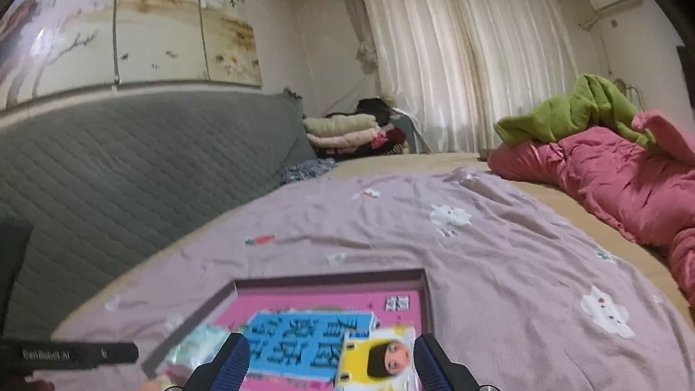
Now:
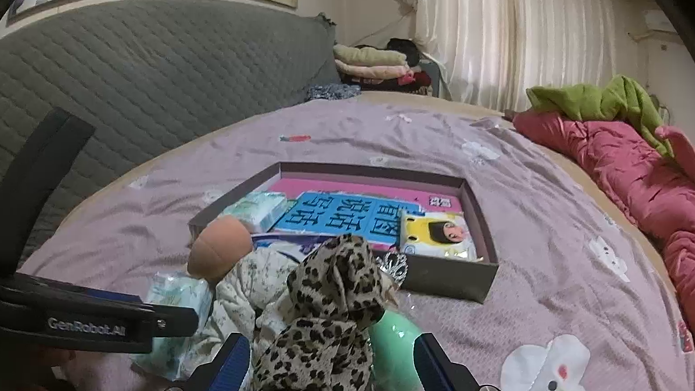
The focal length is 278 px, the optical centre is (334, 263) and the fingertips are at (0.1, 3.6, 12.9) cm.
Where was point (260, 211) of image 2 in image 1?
[200, 353]
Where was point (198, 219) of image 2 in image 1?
[147, 364]
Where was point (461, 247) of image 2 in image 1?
[399, 382]
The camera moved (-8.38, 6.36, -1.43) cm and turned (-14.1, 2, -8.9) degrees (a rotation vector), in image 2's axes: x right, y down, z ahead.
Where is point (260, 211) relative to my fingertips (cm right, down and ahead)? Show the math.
In image 1: (200, 353)
Lens distortion: too large to triangulate
Depth ~ 28.6 cm
Right of the camera ~ -7.9 cm
Down from the camera ~ -5.5 cm
From the fingertips = (right, down, depth) - fingertips = (-7.9, -5.5, 28.6) - (0.1, 3.6, 12.9) = (-8.0, -9.1, 15.7) cm
Would closing now pinch that exact spot? no
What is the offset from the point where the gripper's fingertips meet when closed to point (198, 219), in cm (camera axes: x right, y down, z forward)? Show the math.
In image 1: (147, 364)
Lens distortion: too large to triangulate
Depth ~ 28.3 cm
Right of the camera ~ -15.2 cm
Down from the camera ~ -4.9 cm
From the fingertips = (right, down, depth) - fingertips = (-15.2, -4.9, 28.3) - (0.1, 3.6, 12.9) = (-15.3, -8.5, 15.4) cm
Would closing now pinch that exact spot? no
